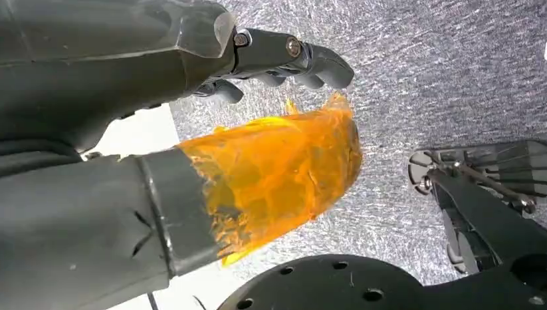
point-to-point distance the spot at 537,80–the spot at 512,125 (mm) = 61
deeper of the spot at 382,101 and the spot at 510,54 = spot at 382,101
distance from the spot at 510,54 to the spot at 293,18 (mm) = 375
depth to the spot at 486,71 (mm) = 393
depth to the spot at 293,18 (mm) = 589
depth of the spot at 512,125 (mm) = 387
